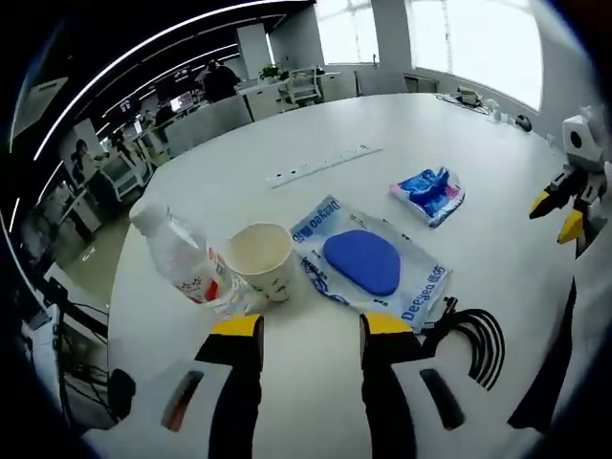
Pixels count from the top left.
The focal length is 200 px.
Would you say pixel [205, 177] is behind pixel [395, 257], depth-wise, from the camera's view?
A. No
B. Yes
B

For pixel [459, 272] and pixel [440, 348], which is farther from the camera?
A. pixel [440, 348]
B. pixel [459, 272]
B

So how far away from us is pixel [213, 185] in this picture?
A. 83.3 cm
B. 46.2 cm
B

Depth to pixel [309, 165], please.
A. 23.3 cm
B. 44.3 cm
B

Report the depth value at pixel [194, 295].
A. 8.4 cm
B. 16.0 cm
B

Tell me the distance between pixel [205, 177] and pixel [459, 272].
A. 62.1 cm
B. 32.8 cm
A

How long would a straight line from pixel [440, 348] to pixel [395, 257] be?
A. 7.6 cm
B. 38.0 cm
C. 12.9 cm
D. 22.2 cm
C

